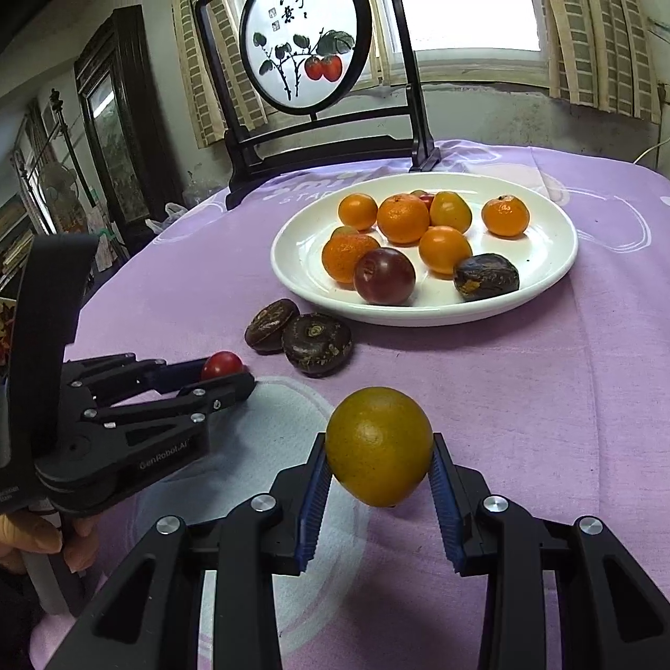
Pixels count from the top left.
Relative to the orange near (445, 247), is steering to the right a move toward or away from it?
toward
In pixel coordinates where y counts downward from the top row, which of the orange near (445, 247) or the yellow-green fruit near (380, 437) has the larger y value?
the yellow-green fruit
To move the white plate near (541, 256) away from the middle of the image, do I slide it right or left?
right
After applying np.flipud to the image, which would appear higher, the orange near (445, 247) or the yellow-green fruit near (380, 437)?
the yellow-green fruit
